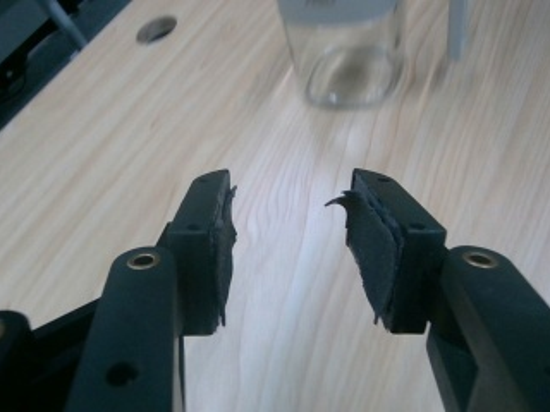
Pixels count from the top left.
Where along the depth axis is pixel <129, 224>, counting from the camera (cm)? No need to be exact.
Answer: 27 centimetres
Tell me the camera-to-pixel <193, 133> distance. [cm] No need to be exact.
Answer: 30 centimetres
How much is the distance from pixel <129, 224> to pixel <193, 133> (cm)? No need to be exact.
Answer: 9 centimetres
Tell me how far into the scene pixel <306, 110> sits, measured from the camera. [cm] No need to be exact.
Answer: 28 centimetres
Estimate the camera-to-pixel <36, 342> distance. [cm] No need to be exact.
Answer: 6 centimetres
